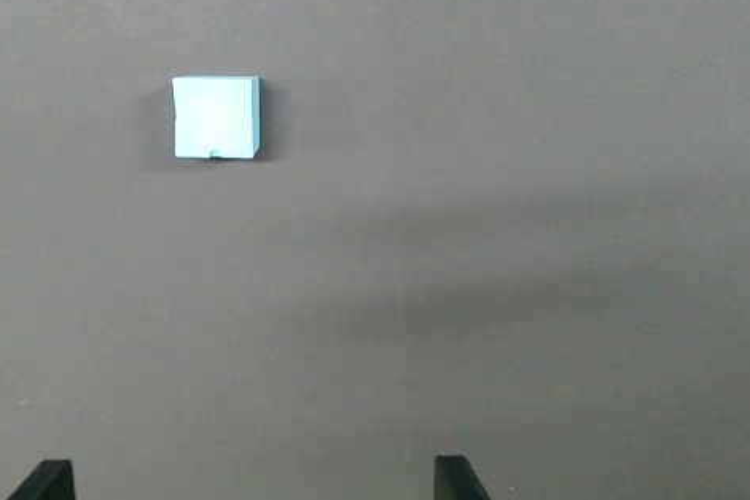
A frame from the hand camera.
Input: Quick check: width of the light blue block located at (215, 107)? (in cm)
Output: About 6.4 centimeters across.
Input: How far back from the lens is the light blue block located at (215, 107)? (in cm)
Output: Around 47.5 centimeters.
